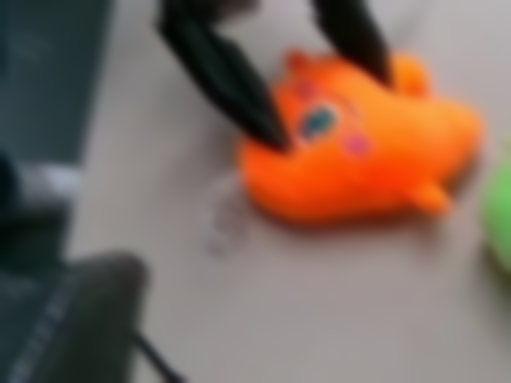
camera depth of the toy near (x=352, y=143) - 28.2cm
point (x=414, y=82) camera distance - 32.8cm
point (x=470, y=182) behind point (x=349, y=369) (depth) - 5.8cm
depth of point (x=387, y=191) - 28.3cm
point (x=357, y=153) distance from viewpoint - 28.0cm
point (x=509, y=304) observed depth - 26.9cm
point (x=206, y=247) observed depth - 29.9cm
